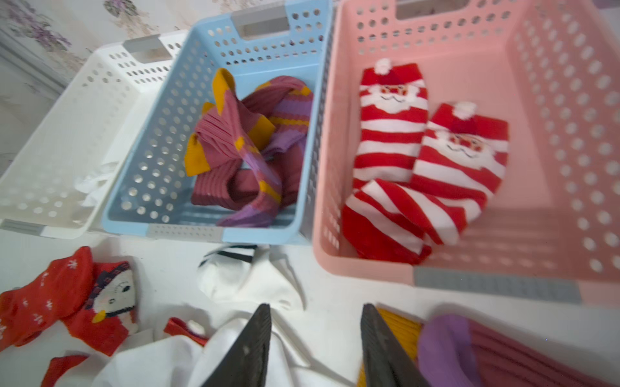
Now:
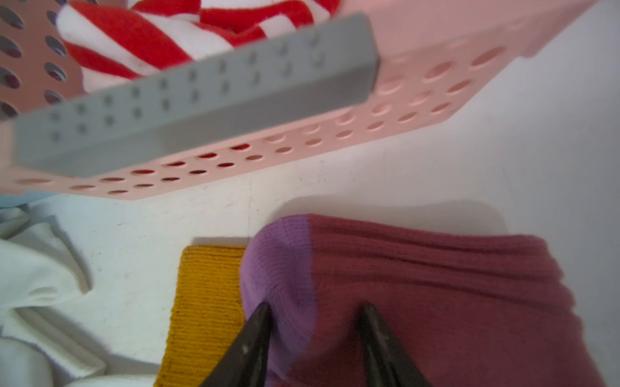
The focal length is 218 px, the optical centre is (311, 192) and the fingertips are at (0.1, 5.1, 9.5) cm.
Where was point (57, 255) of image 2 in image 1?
[291, 282]
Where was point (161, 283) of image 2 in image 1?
[350, 323]
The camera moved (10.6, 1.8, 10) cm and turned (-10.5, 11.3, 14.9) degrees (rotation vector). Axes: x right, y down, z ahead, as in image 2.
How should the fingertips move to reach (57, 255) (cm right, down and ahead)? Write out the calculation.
In image 1: (291, 282)
Lens distortion: small
Corrected for the turn = (291, 282) rotated by (10.5, -11.3, -14.9) degrees = (268, 248)
Parallax in x = 268 - 57 = 211 px
Pixels from centre = 268 - 311 = -43 px
Depth = (focal length × move right - pixels from centre × move ahead) / parallax = (218 × 10.6 - (-43) × 10) / 211 = (2310.8 - (-430)) / 211 = 2740.8 / 211 = 13.0 cm
Right of the camera ≈ -15.2 cm
Down from the camera ≈ 3.6 cm
Offset = (right, down, depth) - fingertips = (-15.2, 3.6, 13.0) - (0.1, 5.1, 9.5) = (-15.3, -1.5, 3.5) cm
Would the fingertips close on that exact spot? no
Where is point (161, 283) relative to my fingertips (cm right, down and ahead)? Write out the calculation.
In image 1: (350, 323)
Lens distortion: small
Corrected for the turn = (350, 323) rotated by (10.5, -11.3, -14.9) degrees = (330, 264)
Parallax in x = 330 - 161 = 169 px
Pixels from centre = 330 - 311 = 19 px
Depth = (focal length × move right - pixels from centre × move ahead) / parallax = (218 × 10.6 - 19 × 10) / 169 = (2310.8 - 190) / 169 = 2120.8 / 169 = 12.5 cm
Right of the camera ≈ -8.7 cm
Down from the camera ≈ 4.9 cm
Offset = (right, down, depth) - fingertips = (-8.7, 4.9, 12.5) - (0.1, 5.1, 9.5) = (-8.8, -0.2, 3.0) cm
Would the fingertips close on that exact spot? no
